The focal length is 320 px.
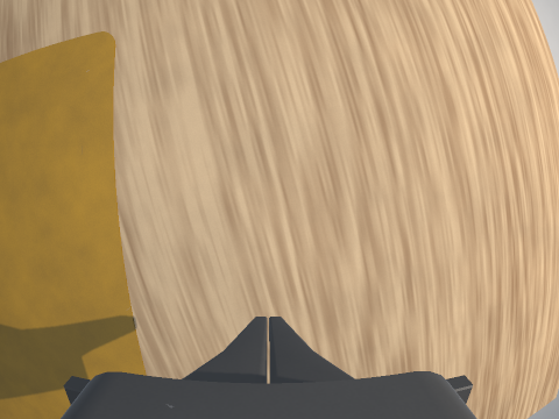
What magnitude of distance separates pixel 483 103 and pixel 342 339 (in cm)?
19.6

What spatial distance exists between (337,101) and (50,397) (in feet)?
1.079

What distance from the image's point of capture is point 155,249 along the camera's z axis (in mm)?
187

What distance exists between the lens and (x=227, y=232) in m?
0.189

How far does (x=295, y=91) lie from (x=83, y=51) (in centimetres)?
14.5

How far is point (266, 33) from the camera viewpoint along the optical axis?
17.6 cm

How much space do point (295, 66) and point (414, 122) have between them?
0.273 feet

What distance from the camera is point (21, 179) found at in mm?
173

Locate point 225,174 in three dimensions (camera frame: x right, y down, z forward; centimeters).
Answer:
(-3.2, -2.1, 18.4)

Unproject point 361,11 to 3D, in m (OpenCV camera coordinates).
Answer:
(0.055, -0.130, 0.177)

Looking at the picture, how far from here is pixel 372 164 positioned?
189mm

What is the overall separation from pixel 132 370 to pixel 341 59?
0.839ft

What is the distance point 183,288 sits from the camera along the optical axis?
191 mm

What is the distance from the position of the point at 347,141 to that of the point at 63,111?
0.610 feet

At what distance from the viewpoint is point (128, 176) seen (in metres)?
0.180

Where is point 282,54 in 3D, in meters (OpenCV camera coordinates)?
(0.002, -0.094, 0.178)

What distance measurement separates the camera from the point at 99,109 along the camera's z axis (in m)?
0.172

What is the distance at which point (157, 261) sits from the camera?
0.188 meters
